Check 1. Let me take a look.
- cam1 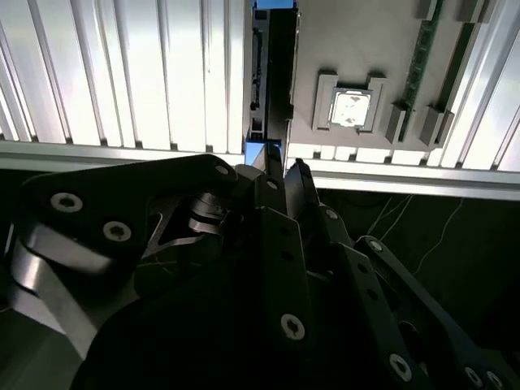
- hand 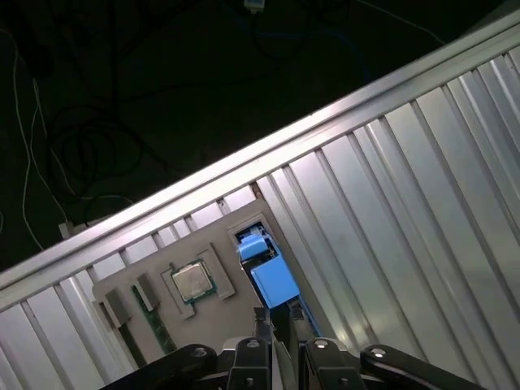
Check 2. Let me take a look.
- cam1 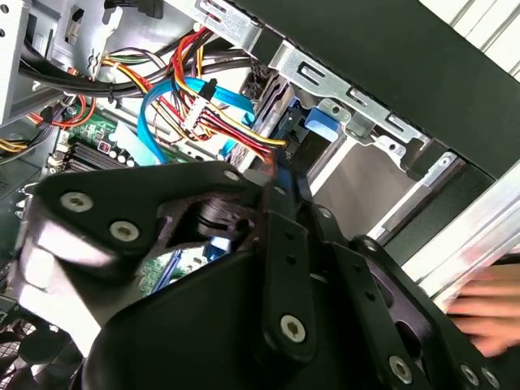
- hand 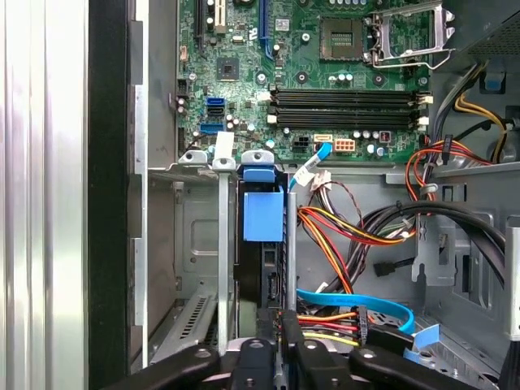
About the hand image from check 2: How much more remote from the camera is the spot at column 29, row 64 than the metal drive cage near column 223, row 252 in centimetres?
14.9 centimetres.

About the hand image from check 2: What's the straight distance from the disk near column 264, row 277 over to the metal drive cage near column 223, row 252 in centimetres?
2.7 centimetres.

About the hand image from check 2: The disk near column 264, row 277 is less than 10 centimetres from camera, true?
No.

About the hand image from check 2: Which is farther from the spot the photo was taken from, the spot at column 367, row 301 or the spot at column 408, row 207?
The spot at column 408, row 207.

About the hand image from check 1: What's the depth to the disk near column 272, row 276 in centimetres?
19.0 centimetres.

